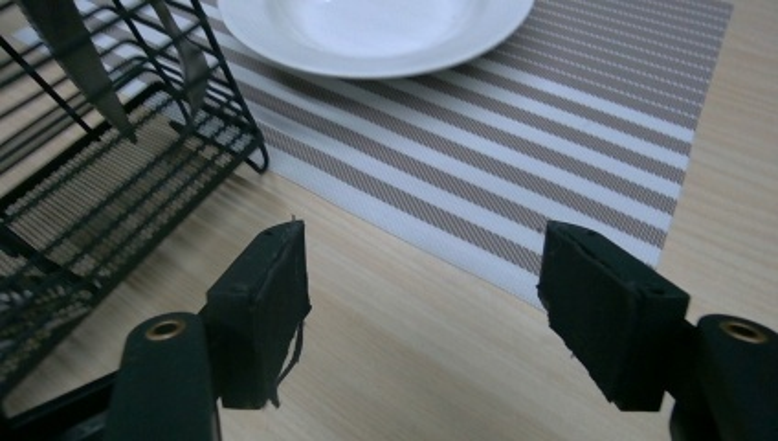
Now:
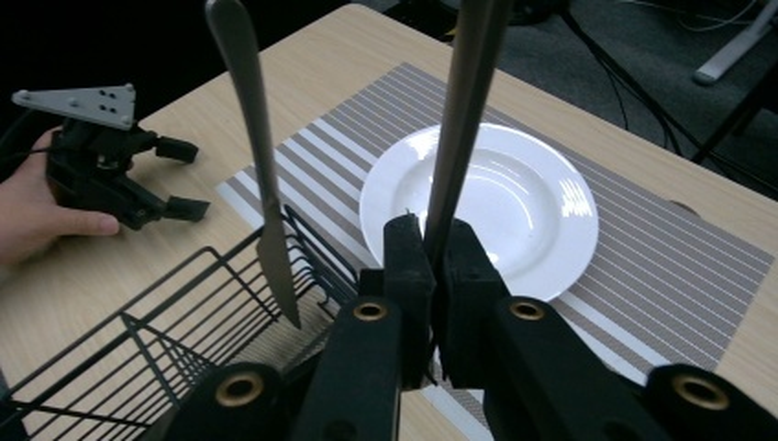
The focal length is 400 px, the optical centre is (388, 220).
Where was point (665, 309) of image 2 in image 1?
[627, 67]
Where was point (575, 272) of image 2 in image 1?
[514, 20]
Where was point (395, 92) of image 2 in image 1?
out of view
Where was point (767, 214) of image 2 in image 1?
out of view
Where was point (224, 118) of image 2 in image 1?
out of view
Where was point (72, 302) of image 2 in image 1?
out of view
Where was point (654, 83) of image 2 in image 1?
out of view
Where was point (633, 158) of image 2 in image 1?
out of view
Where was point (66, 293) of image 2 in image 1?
out of view
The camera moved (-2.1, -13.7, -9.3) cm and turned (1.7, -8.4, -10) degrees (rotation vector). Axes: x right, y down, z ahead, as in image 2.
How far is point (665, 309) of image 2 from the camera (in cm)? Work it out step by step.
Same point in image 1: (627, 67)
Lens distortion: small
With the camera's turn undone = (627, 67) rotated by (-1.7, 8.4, 10) degrees = (737, 118)
Shift in y = 118 - 309 = -191 px
Pixels from centre = 118 - 220 = -102 px
Depth = (focal length * move down - pixels from centre * move ahead) / shift = (400 * (-13.7) - (-102) * (-9.3)) / (-191) = (-5480 - 948.6) / (-191) = -6428.6 / (-191) = 33.7 cm
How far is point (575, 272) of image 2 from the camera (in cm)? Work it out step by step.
Same point in image 1: (514, 20)
Lens distortion: small
With the camera's turn undone = (514, 20) rotated by (-1.7, 8.4, 10) degrees = (614, 53)
Shift in y = 53 - 272 = -219 px
Pixels from centre = 53 - 220 = -167 px
Depth = (focal length * move down - pixels from centre * move ahead) / shift = (400 * (-13.7) - (-167) * (-9.3)) / (-219) = (-5480 - 1553.1) / (-219) = -7033.1 / (-219) = 32.1 cm
